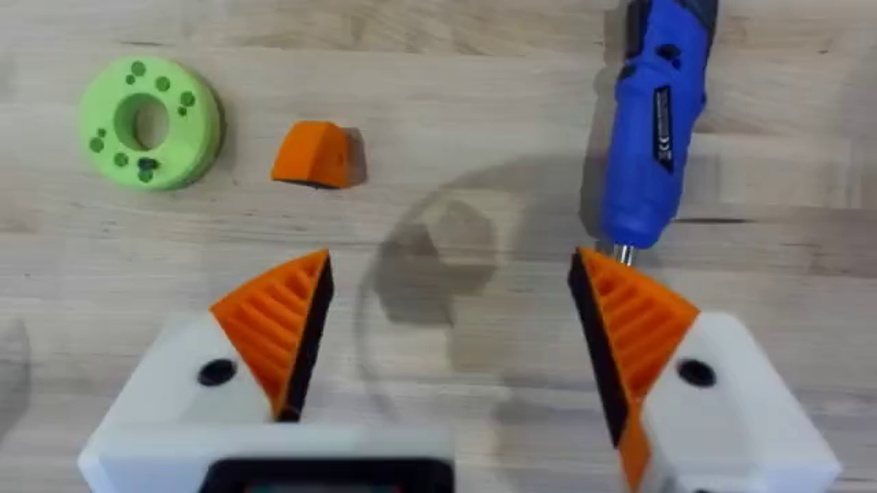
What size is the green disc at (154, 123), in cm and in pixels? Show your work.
Physical size ≈ 9.1 cm
Opposite edges: (80, 123), (221, 123)
Size in pixels = 221 - 80 = 141 px
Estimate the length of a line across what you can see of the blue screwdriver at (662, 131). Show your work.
Physical size ≈ 4.4 cm
Opposite edges: (615, 125), (691, 135)
Size in pixels = √((691 - 615)² + (135 - 125)²) = 77 px
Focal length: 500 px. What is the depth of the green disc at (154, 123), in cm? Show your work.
Depth = focal length · physical size / size in pixels = 500 · 9.1 / 141 = 32.3 cm
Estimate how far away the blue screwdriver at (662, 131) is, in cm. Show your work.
Depth = focal length · physical size / size in pixels = 500 · 4.4 / 77 = 28.6 cm
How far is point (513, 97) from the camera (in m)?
0.339
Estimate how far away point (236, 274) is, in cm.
35.2
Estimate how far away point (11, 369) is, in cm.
36.2
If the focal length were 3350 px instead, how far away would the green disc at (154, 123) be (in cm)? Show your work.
Depth = focal length · physical size / size in pixels = 3350 · 9.1 / 141 = 216.2 cm
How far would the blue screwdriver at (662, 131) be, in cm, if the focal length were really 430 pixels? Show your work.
Depth = focal length · physical size / size in pixels = 430 · 4.4 / 77 = 24.6 cm
